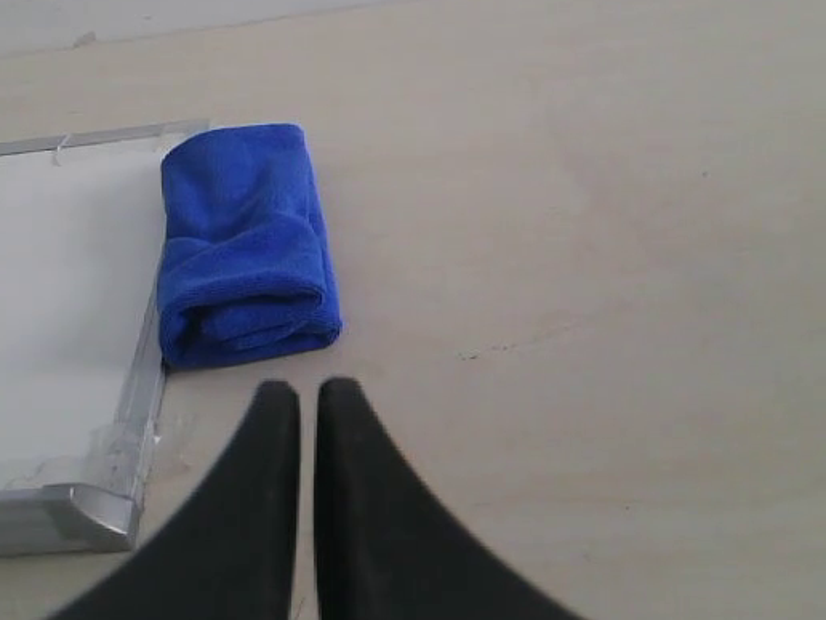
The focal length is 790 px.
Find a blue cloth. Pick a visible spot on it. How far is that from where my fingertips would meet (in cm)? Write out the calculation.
Where the fingertips would meet: pixel (308, 435), depth ≈ 12.0 cm
Blue cloth: pixel (247, 293), depth ≈ 33.8 cm
Ahead = object depth − fingertip depth = 33.8 − 12.0 = 21.8 cm
Right of the fingertips ≈ -2.7 cm
Down from the fingertips ≈ -0.3 cm
Straight-line distance = √(ahead² + right² + down²) = √(21.8² + (-2.7)² + (-0.3)²) = 22.0 cm
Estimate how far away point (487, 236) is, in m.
0.397
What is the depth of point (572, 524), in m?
0.272
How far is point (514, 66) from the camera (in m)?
0.528
